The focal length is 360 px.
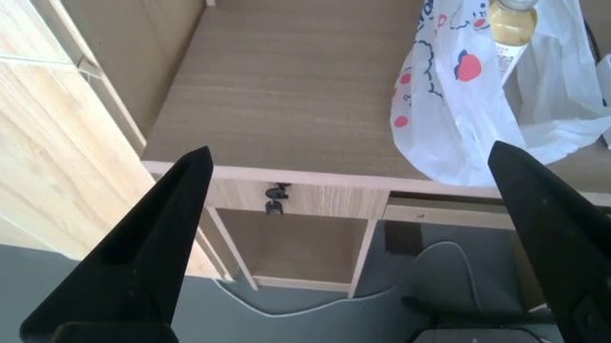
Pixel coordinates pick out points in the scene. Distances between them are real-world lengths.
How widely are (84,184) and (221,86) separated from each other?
29.6cm

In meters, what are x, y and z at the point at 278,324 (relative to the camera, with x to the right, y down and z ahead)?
(-0.072, 0.408, 0.981)

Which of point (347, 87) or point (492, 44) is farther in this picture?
point (347, 87)

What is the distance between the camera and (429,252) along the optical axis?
1082 mm

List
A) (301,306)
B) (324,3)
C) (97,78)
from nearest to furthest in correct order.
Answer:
(97,78)
(324,3)
(301,306)

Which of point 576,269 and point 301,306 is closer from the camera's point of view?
point 576,269

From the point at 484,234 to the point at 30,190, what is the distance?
1141 millimetres

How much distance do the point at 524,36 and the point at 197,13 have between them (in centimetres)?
47.6

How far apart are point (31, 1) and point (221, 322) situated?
0.86 m

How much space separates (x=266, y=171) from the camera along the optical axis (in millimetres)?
435

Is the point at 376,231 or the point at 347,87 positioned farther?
the point at 376,231

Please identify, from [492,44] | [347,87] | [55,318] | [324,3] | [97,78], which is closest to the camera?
[55,318]

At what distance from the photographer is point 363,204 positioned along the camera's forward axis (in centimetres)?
51.7

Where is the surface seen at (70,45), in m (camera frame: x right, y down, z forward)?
(-0.232, -0.124, 0.369)

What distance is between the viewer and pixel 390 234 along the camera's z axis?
1119 millimetres

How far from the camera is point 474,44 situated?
0.34 metres

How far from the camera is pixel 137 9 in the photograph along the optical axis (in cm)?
45.4

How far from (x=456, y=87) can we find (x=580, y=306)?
303 mm

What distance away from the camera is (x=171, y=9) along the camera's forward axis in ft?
1.73

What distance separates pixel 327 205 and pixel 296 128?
12.4cm

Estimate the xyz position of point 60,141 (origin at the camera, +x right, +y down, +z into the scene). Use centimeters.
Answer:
(-33.3, -4.0, 50.8)

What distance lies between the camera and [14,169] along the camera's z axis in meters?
0.60

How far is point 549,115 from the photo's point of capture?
1.457 feet
